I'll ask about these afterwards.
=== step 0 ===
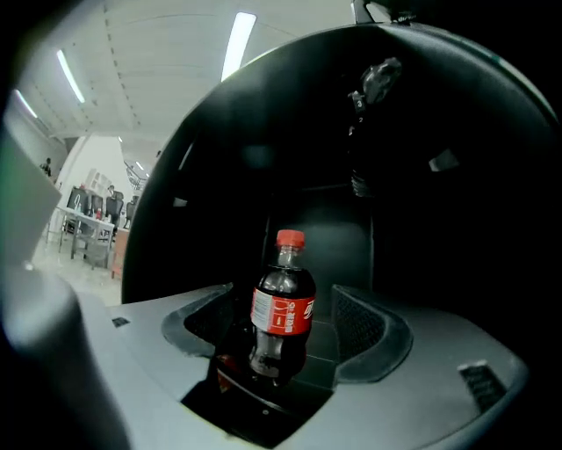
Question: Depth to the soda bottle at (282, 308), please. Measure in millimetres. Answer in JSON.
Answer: {"answer_mm": 72}

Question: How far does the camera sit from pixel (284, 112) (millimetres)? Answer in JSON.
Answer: {"answer_mm": 163}

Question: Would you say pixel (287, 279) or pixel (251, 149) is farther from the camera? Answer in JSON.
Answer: {"answer": "pixel (251, 149)"}

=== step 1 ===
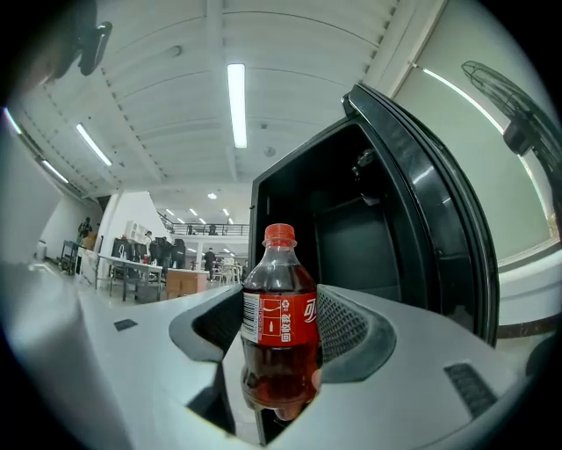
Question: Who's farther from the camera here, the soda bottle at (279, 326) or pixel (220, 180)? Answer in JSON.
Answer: {"answer": "pixel (220, 180)"}

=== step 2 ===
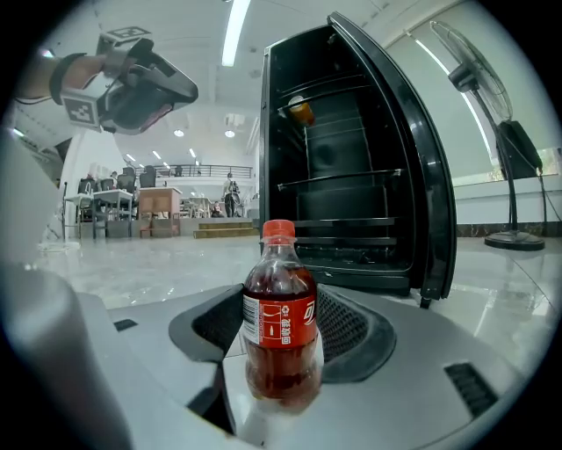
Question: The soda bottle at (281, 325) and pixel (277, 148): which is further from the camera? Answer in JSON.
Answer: {"answer": "pixel (277, 148)"}

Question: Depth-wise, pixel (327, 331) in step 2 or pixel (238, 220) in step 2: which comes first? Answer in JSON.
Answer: {"answer": "pixel (327, 331) in step 2"}

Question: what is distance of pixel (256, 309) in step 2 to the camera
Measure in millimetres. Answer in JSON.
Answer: {"answer_mm": 90}

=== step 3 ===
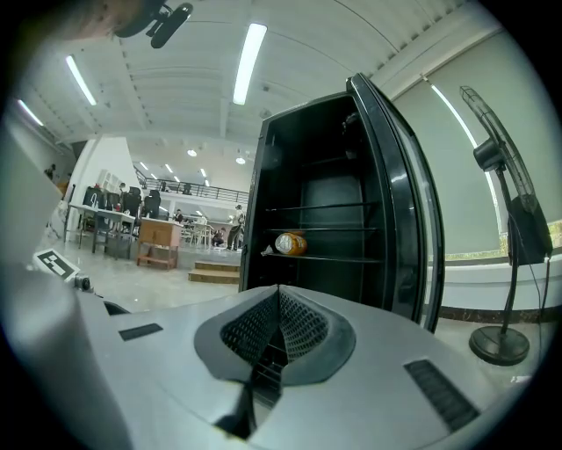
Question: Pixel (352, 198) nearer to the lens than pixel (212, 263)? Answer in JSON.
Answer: {"answer": true}

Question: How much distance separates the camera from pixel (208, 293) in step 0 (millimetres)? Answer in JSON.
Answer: {"answer_mm": 62}

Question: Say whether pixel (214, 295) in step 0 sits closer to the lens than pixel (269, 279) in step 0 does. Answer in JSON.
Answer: {"answer": true}

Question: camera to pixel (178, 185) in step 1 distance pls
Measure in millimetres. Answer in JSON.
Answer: {"answer_mm": 2750}

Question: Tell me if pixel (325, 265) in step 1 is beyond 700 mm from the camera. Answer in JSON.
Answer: {"answer": false}

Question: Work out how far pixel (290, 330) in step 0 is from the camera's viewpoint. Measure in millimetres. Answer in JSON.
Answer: {"answer_mm": 68}

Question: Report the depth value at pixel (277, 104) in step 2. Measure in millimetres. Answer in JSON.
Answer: {"answer_mm": 369}

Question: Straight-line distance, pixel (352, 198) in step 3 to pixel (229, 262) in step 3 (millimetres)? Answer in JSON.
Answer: {"answer_mm": 2202}

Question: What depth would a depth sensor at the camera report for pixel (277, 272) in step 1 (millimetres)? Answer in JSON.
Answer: {"answer_mm": 103}

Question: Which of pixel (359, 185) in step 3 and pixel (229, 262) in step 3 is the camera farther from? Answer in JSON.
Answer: {"answer": "pixel (229, 262) in step 3"}

